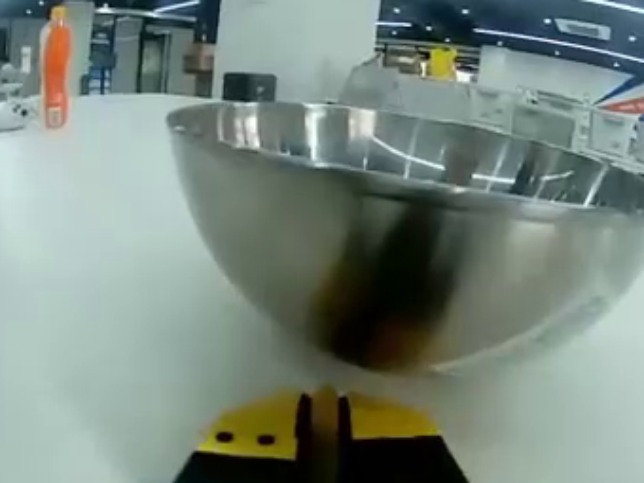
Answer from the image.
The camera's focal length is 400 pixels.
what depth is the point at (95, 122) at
70.4 cm
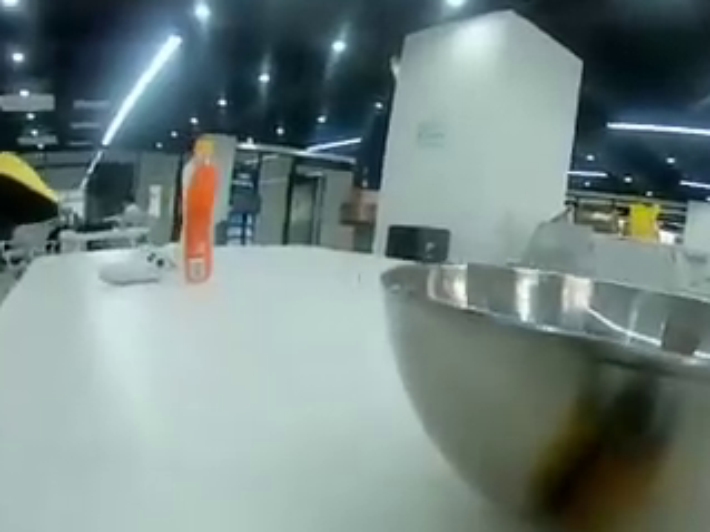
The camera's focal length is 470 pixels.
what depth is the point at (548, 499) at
9.6 cm
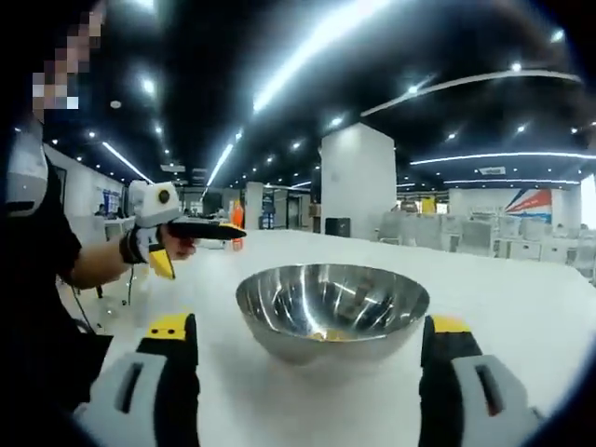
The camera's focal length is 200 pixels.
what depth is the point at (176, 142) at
387.2 cm
